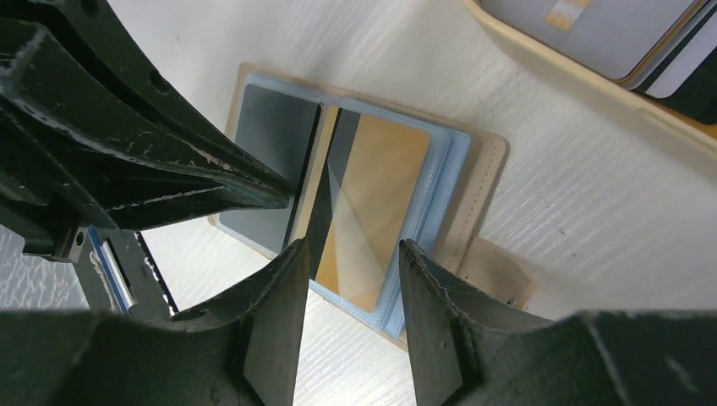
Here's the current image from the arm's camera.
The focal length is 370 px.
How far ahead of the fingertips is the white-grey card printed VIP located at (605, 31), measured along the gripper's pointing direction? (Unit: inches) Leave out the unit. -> 1.0
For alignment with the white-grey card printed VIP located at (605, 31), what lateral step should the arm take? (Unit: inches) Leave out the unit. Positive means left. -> -3.0
